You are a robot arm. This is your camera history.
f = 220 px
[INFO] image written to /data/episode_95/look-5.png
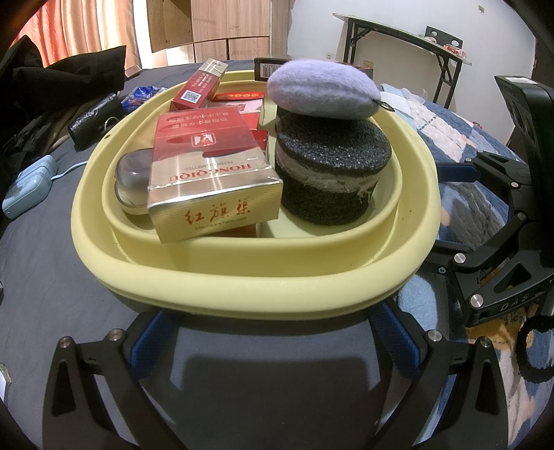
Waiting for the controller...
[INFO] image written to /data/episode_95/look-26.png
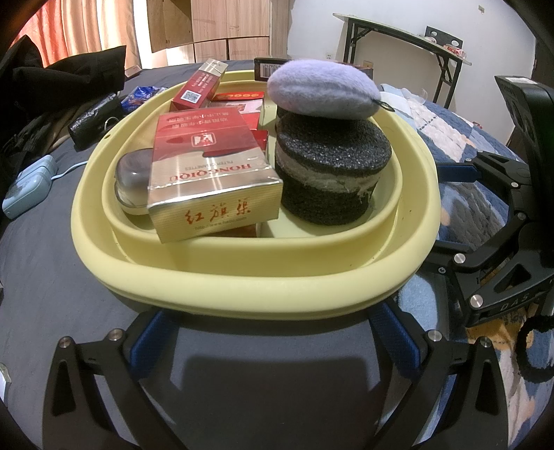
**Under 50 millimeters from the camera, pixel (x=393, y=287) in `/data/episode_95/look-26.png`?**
no

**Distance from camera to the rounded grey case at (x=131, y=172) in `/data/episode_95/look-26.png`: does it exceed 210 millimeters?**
no

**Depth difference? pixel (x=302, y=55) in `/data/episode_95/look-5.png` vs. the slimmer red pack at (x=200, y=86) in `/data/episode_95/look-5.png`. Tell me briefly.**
Roughly 1283 millimeters farther from the camera.

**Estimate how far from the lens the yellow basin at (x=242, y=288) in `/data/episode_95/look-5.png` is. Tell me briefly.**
Looks like 62 millimeters.

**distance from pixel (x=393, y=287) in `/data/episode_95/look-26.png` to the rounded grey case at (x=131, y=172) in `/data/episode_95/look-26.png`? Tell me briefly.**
About 142 millimeters.

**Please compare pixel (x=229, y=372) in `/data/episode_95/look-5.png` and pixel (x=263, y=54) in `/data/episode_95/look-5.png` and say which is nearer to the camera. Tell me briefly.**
Pixel (x=229, y=372) in `/data/episode_95/look-5.png`, it seems.

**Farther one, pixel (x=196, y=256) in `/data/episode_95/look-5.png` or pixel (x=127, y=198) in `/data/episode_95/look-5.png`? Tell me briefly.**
Probably pixel (x=127, y=198) in `/data/episode_95/look-5.png`.

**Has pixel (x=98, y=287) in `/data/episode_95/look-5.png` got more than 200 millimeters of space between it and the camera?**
no

